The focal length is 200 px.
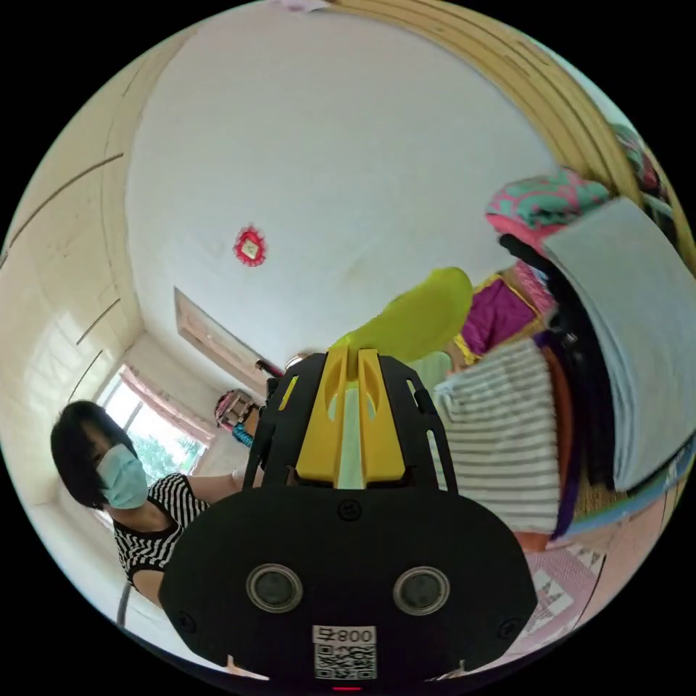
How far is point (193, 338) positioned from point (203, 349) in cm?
21.7

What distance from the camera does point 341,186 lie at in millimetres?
705

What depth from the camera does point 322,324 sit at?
136.6 cm

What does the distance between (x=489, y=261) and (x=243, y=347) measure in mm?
2145

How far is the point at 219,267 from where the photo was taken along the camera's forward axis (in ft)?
4.03

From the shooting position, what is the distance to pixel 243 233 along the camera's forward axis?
3.261 ft

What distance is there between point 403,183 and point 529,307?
680 mm

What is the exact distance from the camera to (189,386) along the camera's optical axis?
2861 millimetres

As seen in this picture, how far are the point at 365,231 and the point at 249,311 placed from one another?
43.72 inches

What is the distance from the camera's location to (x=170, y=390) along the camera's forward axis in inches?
103.25

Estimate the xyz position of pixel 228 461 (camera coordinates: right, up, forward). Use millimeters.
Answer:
(-2090, -1859, 2816)

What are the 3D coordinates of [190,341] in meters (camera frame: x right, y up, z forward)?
(-2.206, 0.148, 2.281)

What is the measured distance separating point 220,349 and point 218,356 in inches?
12.56

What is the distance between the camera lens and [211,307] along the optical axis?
62.96 inches

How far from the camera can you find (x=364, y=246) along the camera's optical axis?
0.90 meters

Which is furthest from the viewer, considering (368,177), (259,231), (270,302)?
(270,302)

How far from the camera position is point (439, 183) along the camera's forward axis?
58.7 centimetres

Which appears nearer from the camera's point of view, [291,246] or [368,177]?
[368,177]

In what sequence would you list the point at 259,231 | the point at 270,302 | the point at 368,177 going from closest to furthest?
the point at 368,177 → the point at 259,231 → the point at 270,302

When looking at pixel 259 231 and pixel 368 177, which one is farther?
pixel 259 231

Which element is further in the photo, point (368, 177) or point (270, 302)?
point (270, 302)

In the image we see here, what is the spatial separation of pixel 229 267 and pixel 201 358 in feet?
6.43

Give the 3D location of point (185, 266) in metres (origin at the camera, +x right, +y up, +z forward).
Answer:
(-1.406, 0.733, 1.301)
